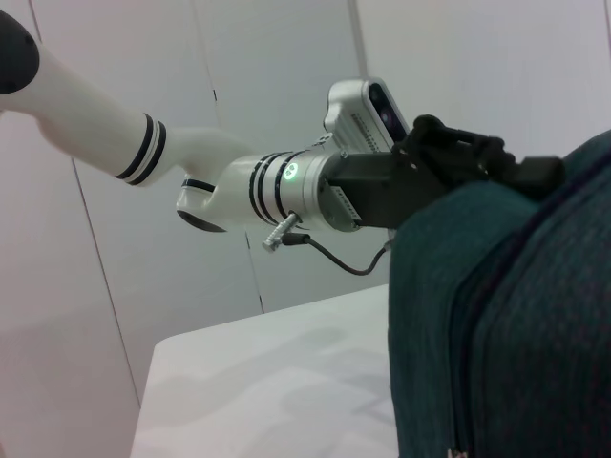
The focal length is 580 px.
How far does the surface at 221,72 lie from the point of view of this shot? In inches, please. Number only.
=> 54.0
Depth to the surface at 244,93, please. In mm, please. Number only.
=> 1383
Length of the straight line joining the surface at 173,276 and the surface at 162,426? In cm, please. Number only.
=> 100.0
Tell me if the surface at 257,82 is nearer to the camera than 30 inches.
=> no
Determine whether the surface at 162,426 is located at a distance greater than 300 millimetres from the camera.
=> yes
